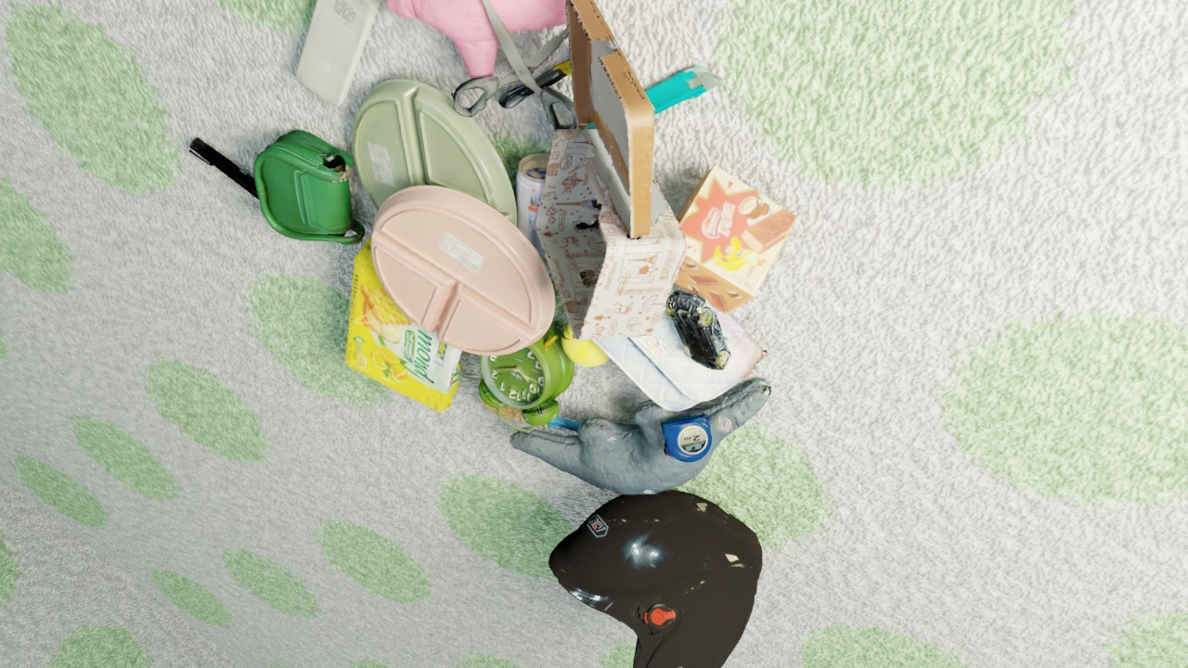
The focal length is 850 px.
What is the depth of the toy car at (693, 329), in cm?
85.7
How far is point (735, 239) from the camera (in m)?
0.77
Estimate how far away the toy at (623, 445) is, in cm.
106.8
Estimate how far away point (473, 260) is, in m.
0.94
